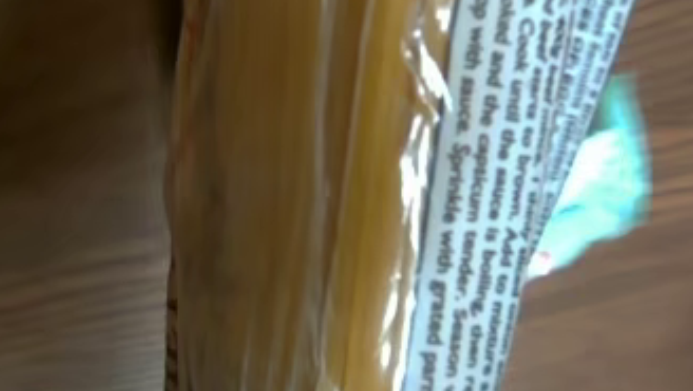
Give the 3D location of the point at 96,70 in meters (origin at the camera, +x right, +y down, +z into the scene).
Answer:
(-0.096, -0.048, 0.256)

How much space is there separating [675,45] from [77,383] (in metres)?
0.31

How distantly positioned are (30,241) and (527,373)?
24.2 centimetres

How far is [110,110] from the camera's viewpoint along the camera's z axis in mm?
261

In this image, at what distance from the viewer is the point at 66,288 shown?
0.893 feet

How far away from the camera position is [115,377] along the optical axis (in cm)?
28.7

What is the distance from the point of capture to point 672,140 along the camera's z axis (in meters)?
0.34

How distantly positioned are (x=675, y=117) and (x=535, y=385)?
0.15m

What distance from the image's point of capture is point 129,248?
27.6cm

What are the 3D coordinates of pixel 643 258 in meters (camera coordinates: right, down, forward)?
(0.151, 0.032, 0.358)

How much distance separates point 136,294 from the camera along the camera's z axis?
281 mm

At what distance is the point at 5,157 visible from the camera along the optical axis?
25.4 centimetres

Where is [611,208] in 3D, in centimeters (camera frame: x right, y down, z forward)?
(12.9, 0.6, 34.0)

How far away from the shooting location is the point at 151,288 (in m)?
0.28

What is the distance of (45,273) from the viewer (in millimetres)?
268

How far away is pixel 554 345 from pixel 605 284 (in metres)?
0.04

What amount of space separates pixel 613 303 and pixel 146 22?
265 millimetres

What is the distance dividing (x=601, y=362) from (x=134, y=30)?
28.2cm
